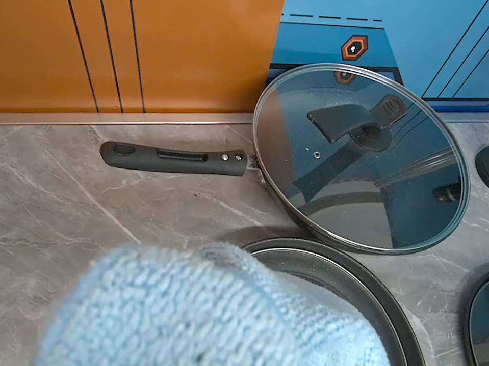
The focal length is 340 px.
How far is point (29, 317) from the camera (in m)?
0.380
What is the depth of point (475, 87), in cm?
67.4
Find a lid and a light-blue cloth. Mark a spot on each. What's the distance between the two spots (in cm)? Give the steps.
Lid: pixel (362, 163), depth ≈ 48.4 cm
Light-blue cloth: pixel (196, 351), depth ≈ 7.1 cm
Gap across the image ≈ 18.9 cm
Depth gap = 48.4 − 7.1 = 41.3 cm
Straight-line distance = √(gap across the image² + depth gap²) = √(18.9² + 41.3²) = 45.4 cm
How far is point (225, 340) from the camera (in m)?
0.072
